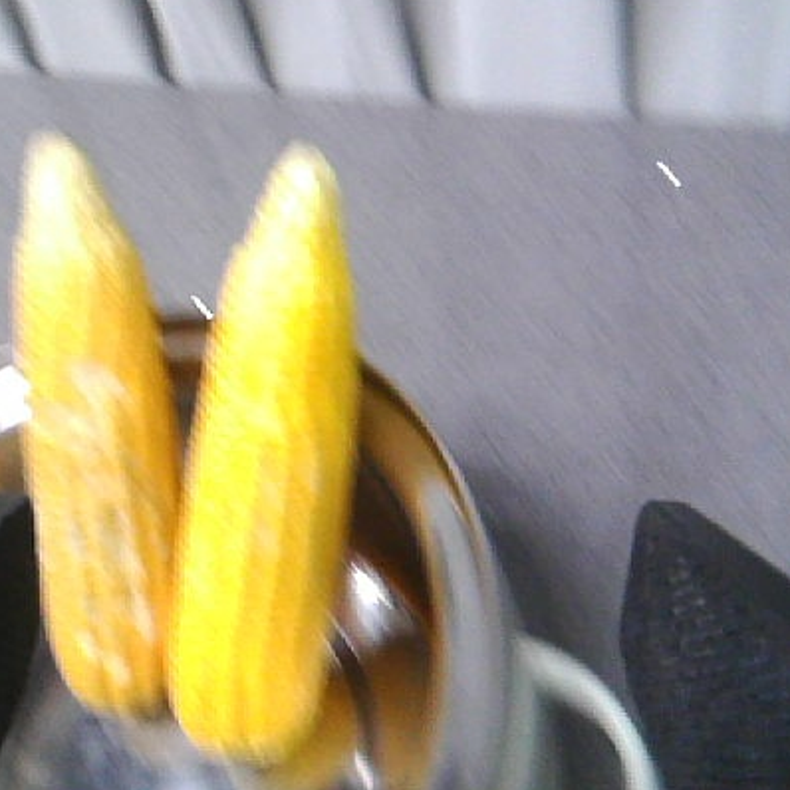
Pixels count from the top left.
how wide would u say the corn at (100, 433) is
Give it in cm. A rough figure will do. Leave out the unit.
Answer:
5
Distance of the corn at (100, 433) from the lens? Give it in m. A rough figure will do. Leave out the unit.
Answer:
0.31
